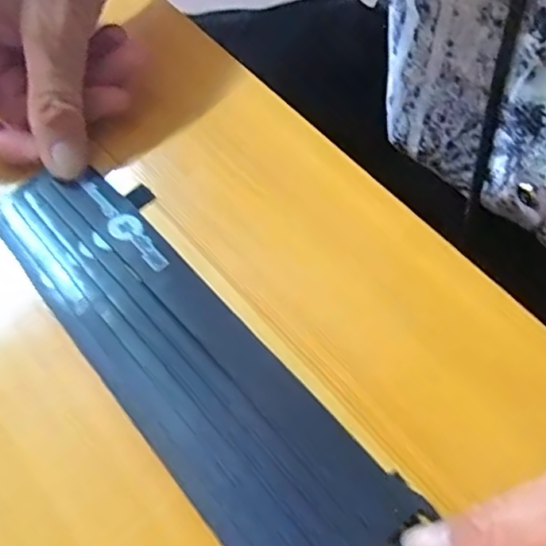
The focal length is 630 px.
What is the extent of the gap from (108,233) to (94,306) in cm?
2.9

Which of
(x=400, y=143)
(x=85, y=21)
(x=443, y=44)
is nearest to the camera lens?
(x=85, y=21)

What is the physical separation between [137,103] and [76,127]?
0.106ft

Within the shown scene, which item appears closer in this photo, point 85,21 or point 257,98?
point 85,21

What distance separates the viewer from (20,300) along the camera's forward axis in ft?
1.801

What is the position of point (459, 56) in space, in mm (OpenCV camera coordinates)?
(83, -97, 272)

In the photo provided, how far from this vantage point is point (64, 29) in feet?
0.774

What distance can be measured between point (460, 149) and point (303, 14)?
0.165 meters

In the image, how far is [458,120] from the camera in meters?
0.296

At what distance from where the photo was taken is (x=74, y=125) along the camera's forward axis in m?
0.251

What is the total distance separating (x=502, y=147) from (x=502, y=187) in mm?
19

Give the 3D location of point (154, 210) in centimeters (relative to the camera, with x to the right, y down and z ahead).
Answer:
(-4.9, -2.7, 25.9)

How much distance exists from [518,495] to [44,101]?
21.3 centimetres

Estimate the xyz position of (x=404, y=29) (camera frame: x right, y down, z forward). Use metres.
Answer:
(0.061, -0.114, 0.285)

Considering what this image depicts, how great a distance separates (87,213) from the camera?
0.251 m

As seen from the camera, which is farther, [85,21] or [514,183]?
[514,183]

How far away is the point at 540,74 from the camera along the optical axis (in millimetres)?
244

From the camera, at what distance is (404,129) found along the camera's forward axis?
1.064 ft

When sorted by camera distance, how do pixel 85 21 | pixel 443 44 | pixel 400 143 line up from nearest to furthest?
pixel 85 21
pixel 443 44
pixel 400 143

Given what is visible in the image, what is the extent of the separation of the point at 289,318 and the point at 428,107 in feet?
0.419

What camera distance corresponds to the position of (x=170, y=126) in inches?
10.79

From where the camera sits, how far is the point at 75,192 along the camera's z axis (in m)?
0.255
